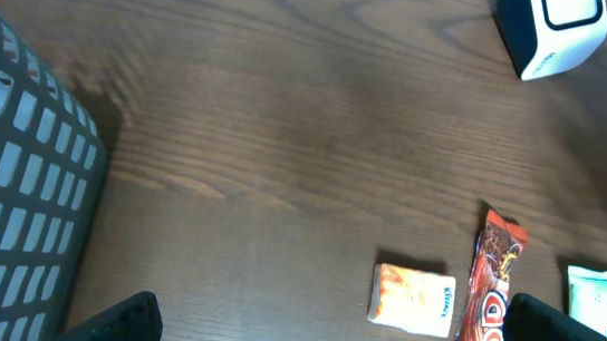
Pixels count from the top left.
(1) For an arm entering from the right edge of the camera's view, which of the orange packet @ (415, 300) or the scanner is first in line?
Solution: the scanner
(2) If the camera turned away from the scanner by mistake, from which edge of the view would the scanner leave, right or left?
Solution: right
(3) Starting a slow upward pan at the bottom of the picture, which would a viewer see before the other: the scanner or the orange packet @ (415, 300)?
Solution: the orange packet
